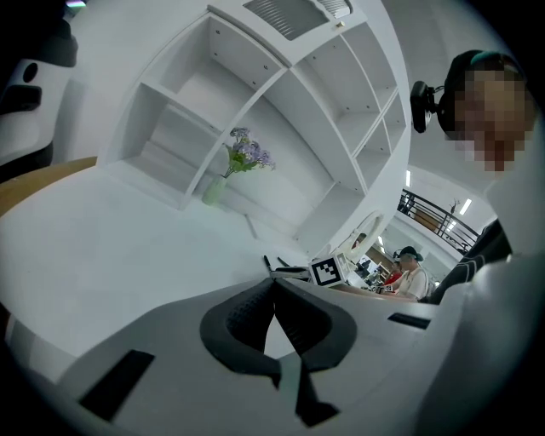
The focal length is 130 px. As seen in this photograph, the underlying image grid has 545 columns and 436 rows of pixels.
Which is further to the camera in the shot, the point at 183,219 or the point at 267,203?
the point at 267,203

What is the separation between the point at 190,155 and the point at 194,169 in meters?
0.06

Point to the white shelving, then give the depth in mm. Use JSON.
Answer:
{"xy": [255, 110], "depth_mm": 460}

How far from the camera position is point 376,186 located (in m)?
1.11

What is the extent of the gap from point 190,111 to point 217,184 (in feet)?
0.88

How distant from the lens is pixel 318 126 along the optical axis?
0.43 metres

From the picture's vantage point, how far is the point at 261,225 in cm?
69.4

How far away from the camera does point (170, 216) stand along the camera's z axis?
286 millimetres

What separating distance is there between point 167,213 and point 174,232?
0.234ft

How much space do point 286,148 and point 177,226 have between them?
582mm

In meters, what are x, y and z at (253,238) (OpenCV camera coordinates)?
(-0.082, 0.086, 0.525)

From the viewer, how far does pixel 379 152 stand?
0.65 meters

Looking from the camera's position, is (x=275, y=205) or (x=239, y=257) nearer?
(x=239, y=257)

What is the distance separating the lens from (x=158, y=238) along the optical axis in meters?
0.21

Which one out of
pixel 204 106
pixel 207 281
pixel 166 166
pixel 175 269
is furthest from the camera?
pixel 166 166

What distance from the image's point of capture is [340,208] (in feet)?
2.47

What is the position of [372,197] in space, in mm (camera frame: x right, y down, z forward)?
(1060, -216, 1164)

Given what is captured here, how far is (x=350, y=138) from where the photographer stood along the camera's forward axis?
50.1 centimetres
